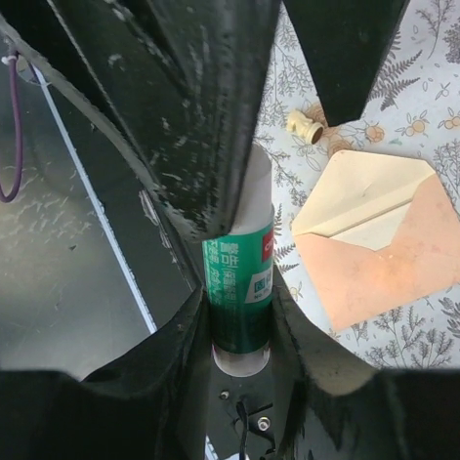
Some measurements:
**How wide does the envelope at <384, 248> measure? Give it in centimeters.**
16.3 cm

**Does the envelope at <384, 248> or the glue stick at <237, 253> sit farther from the camera?**
the envelope

**Using depth, how far is the glue stick at <237, 253> from the envelope at <384, 248>? Give it in centimeters.**
36.7 cm

